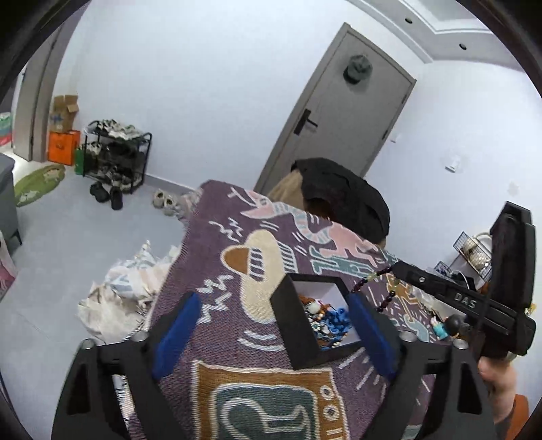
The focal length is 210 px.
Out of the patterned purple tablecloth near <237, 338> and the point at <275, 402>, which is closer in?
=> the point at <275, 402>
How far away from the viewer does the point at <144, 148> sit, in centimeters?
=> approx. 139.6 centimeters
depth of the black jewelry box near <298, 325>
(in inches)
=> approx. 8.9 inches
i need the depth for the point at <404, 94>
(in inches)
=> approx. 52.2 inches
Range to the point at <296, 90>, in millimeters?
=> approx. 1343 millimeters
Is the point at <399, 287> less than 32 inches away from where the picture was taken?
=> yep
